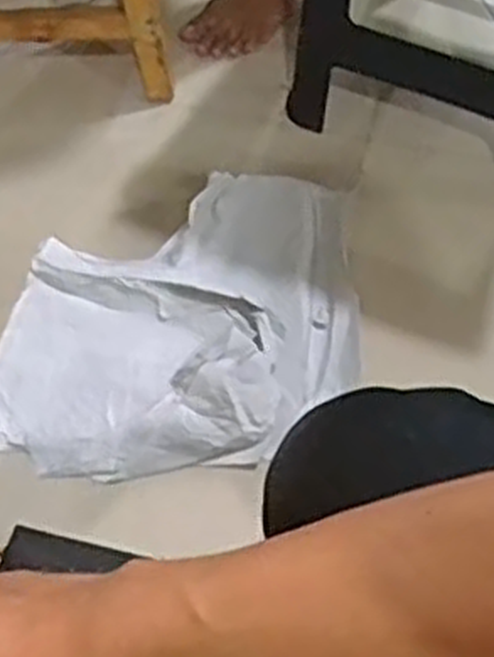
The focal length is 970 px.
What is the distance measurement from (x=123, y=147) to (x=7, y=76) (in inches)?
7.66

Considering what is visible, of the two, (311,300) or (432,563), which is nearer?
(432,563)

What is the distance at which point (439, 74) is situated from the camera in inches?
40.24

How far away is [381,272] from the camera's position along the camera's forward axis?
3.416ft

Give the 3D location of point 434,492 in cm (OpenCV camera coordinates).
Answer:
(8.0, 6.9, 41.9)

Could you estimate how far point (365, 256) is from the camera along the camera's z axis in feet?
3.452

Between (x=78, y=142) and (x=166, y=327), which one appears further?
(x=78, y=142)

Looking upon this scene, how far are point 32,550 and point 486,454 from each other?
0.533m

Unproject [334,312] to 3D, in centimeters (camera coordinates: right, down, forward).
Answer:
(9.3, -1.8, 102.8)

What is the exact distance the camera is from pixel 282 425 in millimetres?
952

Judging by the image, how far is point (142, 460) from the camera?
0.952 m

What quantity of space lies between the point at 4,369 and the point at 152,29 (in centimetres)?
41.6

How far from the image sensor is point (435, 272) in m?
1.041

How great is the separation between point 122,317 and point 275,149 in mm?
290

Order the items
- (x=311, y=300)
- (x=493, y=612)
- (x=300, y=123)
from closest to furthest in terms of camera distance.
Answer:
(x=493, y=612) → (x=311, y=300) → (x=300, y=123)

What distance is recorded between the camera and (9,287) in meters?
1.054

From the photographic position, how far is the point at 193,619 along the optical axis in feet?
1.431

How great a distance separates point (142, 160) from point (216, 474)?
409 mm

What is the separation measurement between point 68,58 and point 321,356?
0.535 metres

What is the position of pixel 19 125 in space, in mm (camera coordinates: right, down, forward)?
(-280, -251, 1194)

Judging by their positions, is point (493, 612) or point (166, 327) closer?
point (493, 612)

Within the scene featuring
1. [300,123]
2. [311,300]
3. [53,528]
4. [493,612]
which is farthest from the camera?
[300,123]

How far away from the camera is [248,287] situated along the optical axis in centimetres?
102.6
